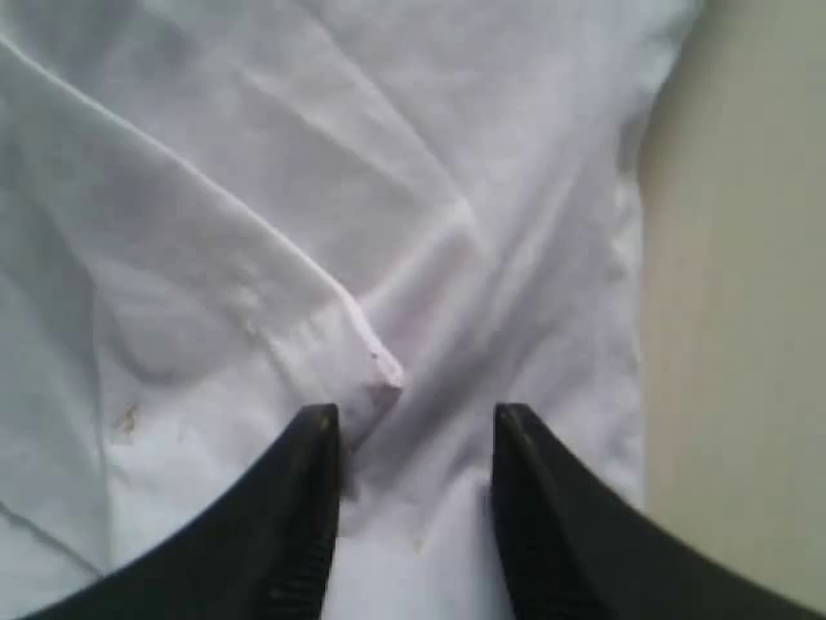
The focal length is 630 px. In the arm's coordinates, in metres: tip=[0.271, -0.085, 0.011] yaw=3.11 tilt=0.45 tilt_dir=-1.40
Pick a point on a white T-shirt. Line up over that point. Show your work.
White T-shirt: pixel (274, 206)
Spot straight below the gripper: (423, 442)
Offset right in the picture ≈ -0.032 m
Offset up in the picture ≈ 0.049 m
Picture right, in the arm's axes = (cos(yaw), sin(yaw)) = (cos(3.11), sin(3.11)) = (-1.000, 0.032)
Picture up, in the arm's axes = (-sin(yaw), cos(yaw)) = (-0.032, -1.000)
Move = offset right × picture right + offset up × picture up = -0.032 × (-1.000, 0.032) + 0.049 × (-0.032, -1.000) = (0.030, -0.050) m
Goal = tip + move = (0.271, -0.085) + (0.030, -0.050) = (0.301, -0.135) m
Distance to move = √(0.030² + (-0.050)²) = 0.058 m
Lined up already (within 0.02 m)? 0.058 ≥ 0.02, so no
